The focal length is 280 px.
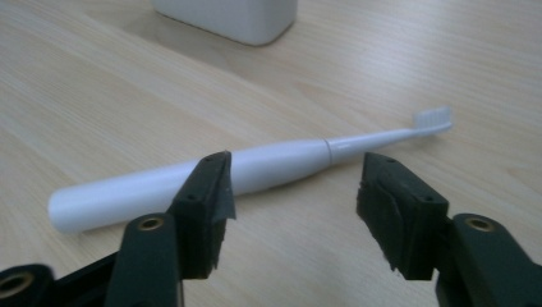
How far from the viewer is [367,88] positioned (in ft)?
0.694

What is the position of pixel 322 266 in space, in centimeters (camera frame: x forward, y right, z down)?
(14.4, 2.7, 5.9)

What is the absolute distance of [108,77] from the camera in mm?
230

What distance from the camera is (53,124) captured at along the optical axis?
0.204m

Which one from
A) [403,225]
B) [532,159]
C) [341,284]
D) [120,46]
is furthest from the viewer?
[120,46]

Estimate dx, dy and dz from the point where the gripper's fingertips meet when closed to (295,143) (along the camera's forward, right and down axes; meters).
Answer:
(0.048, 0.006, -0.012)

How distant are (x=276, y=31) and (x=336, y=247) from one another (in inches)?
7.12

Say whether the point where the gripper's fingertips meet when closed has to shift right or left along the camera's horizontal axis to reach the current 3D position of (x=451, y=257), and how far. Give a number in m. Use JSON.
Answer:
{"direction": "right", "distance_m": 0.035}

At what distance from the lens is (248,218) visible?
16.0cm

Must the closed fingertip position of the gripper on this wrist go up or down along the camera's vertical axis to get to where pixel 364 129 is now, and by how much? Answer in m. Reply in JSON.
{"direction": "up", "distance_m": 0.023}

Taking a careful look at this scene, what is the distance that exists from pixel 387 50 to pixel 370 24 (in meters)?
0.038

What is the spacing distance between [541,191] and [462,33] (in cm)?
15.2

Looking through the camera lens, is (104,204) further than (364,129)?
No

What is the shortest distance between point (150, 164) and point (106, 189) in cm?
3.7

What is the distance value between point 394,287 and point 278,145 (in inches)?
3.72

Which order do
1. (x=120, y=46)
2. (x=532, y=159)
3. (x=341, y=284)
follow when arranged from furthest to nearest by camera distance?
(x=120, y=46) > (x=532, y=159) > (x=341, y=284)

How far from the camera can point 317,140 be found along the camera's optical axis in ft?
0.536

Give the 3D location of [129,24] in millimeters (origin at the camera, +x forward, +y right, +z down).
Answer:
(271, -138, -126)

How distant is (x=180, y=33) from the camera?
25.9 cm

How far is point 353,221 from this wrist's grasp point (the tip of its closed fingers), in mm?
66

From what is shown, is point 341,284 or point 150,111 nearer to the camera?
point 341,284

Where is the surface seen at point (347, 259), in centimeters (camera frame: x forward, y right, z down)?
(14.6, 4.0, 5.6)

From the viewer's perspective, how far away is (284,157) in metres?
0.157

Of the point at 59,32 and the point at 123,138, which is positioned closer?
the point at 123,138

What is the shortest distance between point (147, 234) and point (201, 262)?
16 millimetres

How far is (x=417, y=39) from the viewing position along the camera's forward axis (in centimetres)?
24.2

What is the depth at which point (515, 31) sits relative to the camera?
0.243 m
